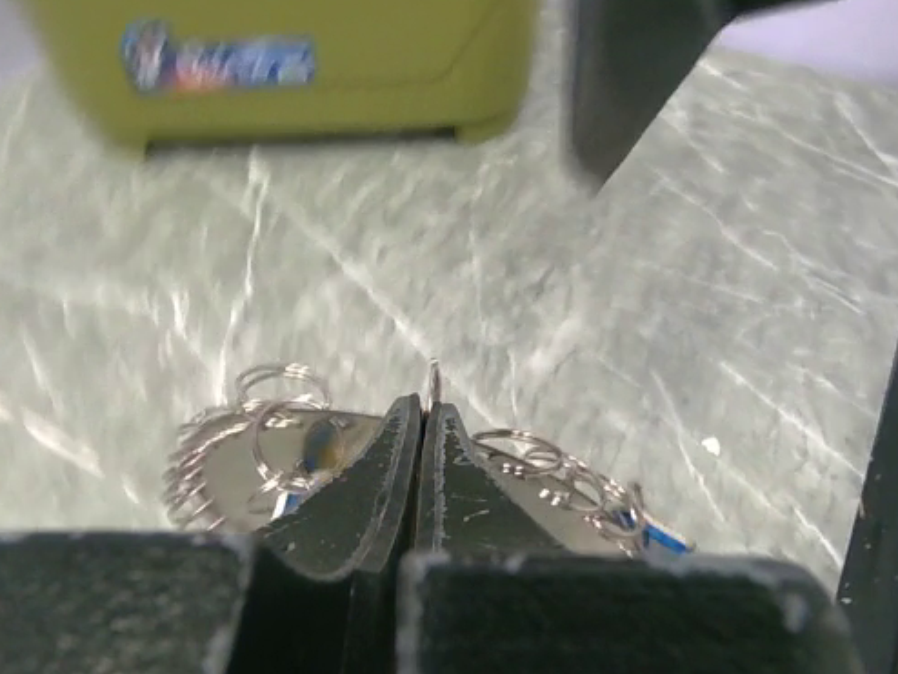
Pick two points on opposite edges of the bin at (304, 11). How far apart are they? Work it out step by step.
True span ≈ 32.5 cm
Opposite edges: (31, 20), (537, 20)
Span in the image = 537 − 31 = 506 px
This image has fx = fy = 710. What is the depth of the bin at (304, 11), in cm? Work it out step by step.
Depth = focal length × true span / span in the image = 710 × 32.5 / 506 = 45.6 cm
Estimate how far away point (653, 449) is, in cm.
36.4
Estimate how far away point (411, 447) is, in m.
0.116
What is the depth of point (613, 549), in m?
0.327
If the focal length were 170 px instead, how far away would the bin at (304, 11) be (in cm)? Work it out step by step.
Depth = focal length × true span / span in the image = 170 × 32.5 / 506 = 10.9 cm
